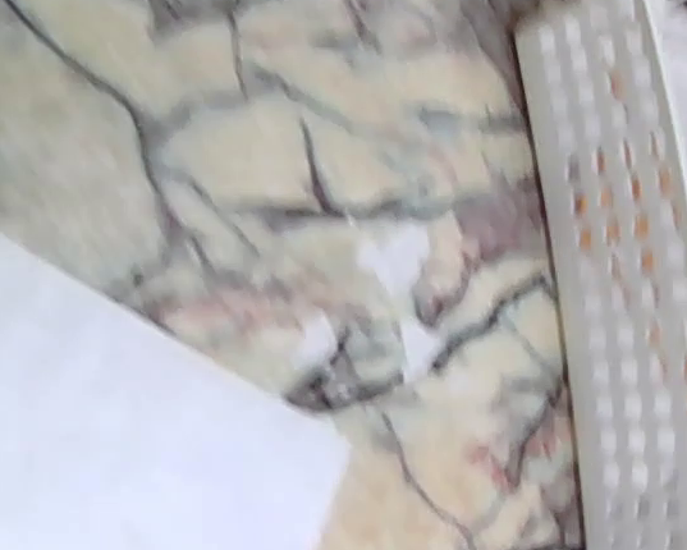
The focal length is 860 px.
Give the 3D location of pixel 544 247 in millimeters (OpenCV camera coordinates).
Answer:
(90, -12, 378)

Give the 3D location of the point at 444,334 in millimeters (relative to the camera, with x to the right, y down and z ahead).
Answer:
(39, 23, 334)

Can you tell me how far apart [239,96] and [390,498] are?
0.154m

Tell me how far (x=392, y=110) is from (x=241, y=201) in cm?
8.2

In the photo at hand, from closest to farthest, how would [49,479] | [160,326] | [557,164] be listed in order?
[49,479] → [160,326] → [557,164]

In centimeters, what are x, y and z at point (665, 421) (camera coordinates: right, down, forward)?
(13.2, 6.0, 32.8)

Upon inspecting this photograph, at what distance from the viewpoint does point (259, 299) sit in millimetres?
287

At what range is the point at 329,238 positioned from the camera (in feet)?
1.012

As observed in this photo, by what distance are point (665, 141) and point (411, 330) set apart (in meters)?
0.125

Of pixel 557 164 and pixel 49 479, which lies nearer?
pixel 49 479

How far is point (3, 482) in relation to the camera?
227 millimetres

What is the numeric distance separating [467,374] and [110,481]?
0.501 feet

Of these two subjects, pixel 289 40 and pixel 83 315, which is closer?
pixel 83 315

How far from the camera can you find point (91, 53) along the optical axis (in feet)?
0.863

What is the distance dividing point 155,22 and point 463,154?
14.2cm

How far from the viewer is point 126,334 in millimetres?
257

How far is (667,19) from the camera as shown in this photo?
1.378 feet

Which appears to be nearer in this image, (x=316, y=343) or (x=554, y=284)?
(x=316, y=343)

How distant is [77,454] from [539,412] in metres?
0.202

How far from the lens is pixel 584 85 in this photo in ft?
1.150

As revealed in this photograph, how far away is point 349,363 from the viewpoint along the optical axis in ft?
0.998

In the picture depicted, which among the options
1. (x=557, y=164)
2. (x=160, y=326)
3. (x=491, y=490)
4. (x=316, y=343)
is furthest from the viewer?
(x=557, y=164)

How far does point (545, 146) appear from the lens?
0.375 m
